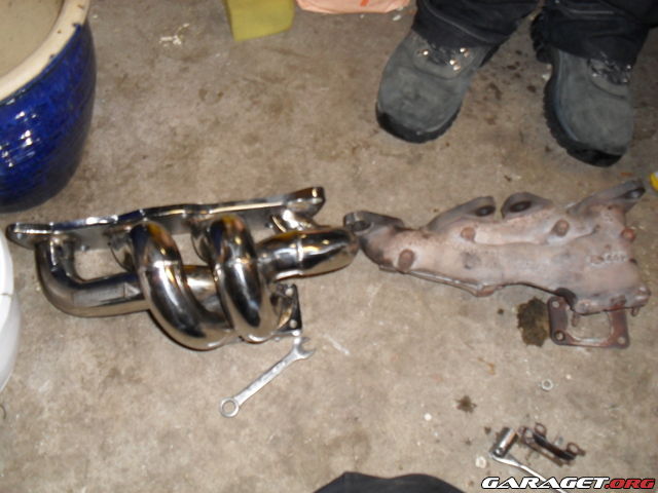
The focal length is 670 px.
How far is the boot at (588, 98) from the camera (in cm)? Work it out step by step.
Edges: (544, 14), (569, 154)
Actual size across the view: about 22.3 cm
Apparent size = sqrt((569 - 544)^2 + (154 - 14)^2) = 142 px
Distance from the camera = focal length * actual size / apparent size = 670 * 22.3 / 142 = 105.2 cm
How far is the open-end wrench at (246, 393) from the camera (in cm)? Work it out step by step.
Edges: (221, 414), (306, 338)
Actual size across the view: about 15.3 cm
Apparent size = sqrt((306 - 221)^2 + (414 - 338)^2) = 114 px
Distance from the camera = focal length * actual size / apparent size = 670 * 15.3 / 114 = 89.9 cm
